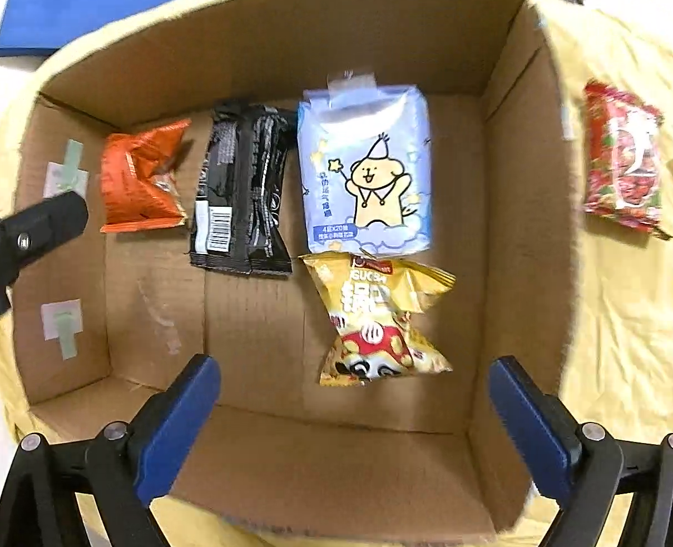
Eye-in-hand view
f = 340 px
**Question:** Could you estimate how far the point at x=632, y=132 is from the camera, in centimeters?
**Answer:** About 16.1 cm from the camera.

**Question:** Could you estimate how far the point at x=375, y=337 is from the camera, in centimeters?
**Answer:** About 17.2 cm from the camera.

**Question:** Could you estimate how far the point at x=296, y=313 is from the camera, in centimeters?
**Answer:** About 22.8 cm from the camera.

**Question:** Could you estimate how far the point at x=387, y=63 is from the camera, in centimeters?
**Answer:** About 17.5 cm from the camera.

**Question:** Could you estimate how far the point at x=356, y=353 is from the camera, in centimeters?
**Answer:** About 17.7 cm from the camera.

